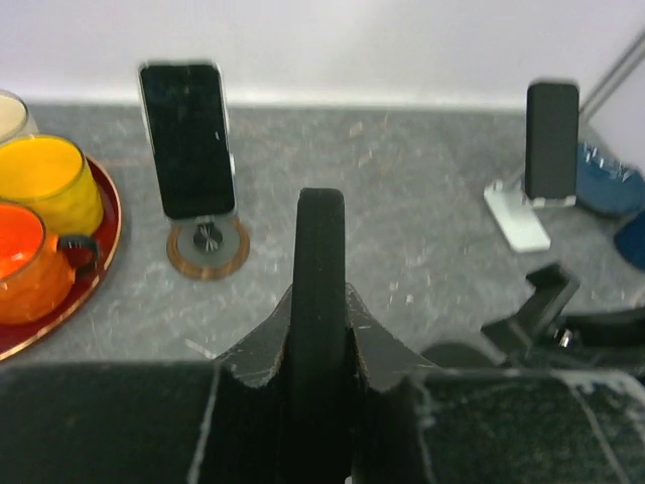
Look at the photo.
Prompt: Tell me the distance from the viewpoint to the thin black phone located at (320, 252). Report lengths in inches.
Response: Approximately 3.8in.

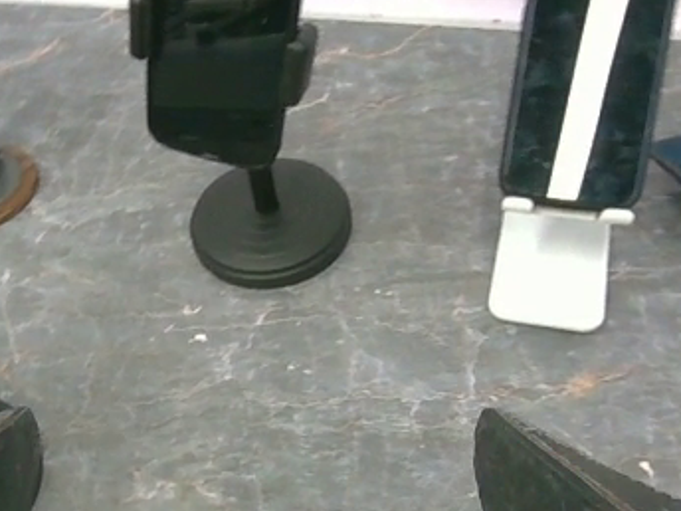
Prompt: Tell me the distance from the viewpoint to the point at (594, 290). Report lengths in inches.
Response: Approximately 18.9in.

